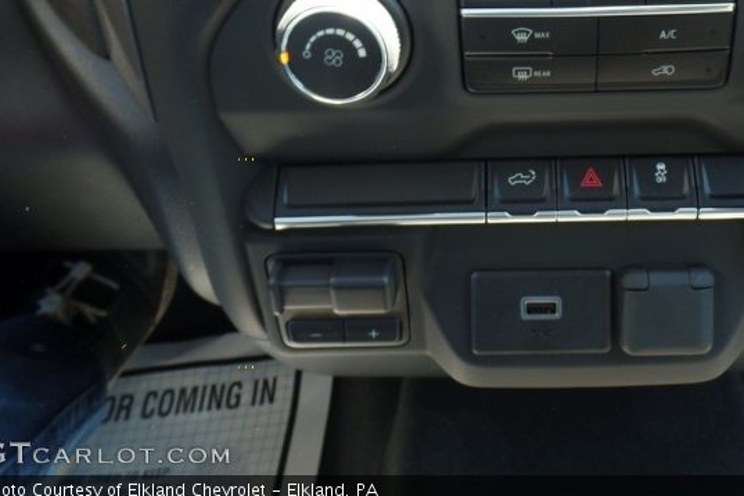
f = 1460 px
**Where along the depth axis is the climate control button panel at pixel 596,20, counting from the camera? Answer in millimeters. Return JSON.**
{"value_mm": 583}

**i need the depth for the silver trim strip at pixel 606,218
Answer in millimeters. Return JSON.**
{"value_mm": 631}

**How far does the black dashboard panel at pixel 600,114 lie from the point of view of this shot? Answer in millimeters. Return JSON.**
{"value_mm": 614}

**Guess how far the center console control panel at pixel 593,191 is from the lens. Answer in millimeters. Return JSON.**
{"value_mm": 630}

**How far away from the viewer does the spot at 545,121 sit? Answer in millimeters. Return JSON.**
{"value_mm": 620}

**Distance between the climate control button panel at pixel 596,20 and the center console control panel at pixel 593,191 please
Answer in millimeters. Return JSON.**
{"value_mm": 86}

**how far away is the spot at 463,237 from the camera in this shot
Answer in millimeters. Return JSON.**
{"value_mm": 653}

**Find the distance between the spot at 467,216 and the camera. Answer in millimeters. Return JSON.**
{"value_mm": 634}

